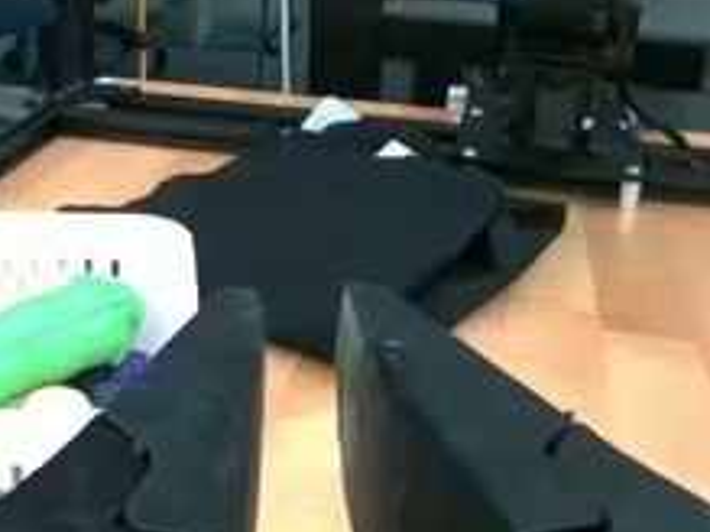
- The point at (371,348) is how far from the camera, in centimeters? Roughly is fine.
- Approximately 9 cm.
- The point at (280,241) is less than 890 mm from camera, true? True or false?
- True.
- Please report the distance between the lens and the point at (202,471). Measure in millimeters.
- Approximately 69 mm.
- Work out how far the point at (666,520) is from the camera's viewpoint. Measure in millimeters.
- Approximately 67 mm.
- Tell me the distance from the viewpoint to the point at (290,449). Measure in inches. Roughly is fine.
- Approximately 17 in.
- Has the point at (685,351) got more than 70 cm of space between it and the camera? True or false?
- False.
